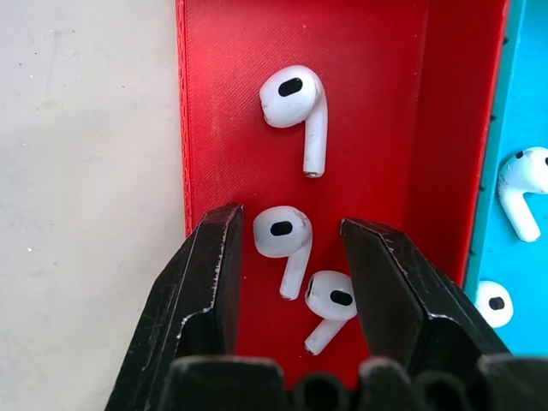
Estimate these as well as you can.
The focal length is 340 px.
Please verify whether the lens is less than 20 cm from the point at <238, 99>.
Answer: yes
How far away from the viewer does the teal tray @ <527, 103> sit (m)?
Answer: Roughly 0.113 m from the viewpoint.
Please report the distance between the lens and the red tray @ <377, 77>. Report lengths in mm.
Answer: 107 mm or so.
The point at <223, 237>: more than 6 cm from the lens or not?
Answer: yes
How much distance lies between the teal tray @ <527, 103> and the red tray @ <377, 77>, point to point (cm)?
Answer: Around 5.3 cm.
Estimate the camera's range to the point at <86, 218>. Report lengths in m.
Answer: It's roughly 0.113 m from the lens.
